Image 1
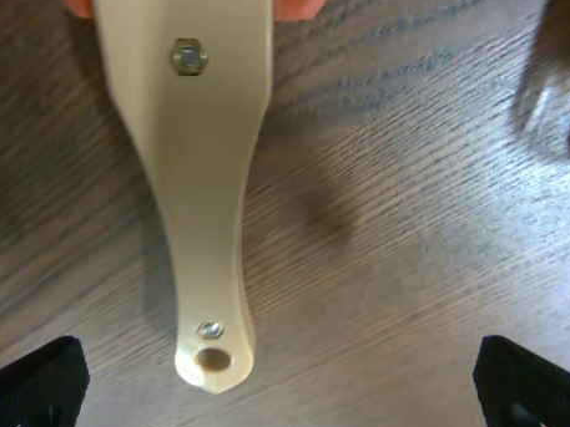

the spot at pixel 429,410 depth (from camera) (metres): 0.170
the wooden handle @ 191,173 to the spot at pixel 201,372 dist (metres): 0.069
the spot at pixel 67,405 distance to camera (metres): 0.087
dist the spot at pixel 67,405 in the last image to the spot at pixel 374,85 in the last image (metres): 0.104
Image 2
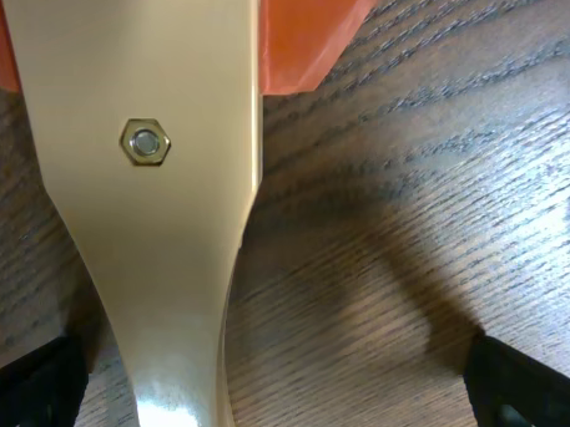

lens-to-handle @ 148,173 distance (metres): 0.063
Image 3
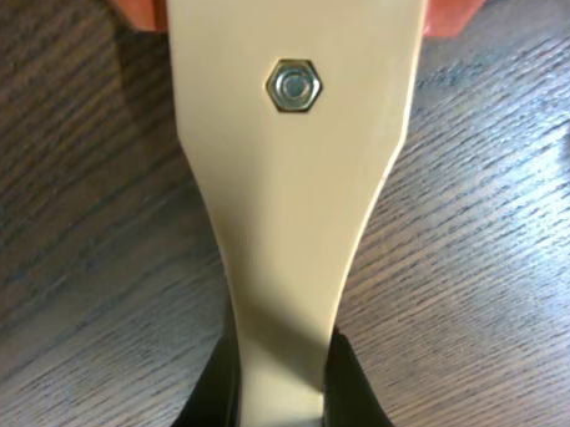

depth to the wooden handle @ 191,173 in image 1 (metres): 0.095
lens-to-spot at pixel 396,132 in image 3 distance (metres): 0.064
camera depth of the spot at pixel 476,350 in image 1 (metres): 0.153
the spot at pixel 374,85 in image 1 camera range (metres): 0.103
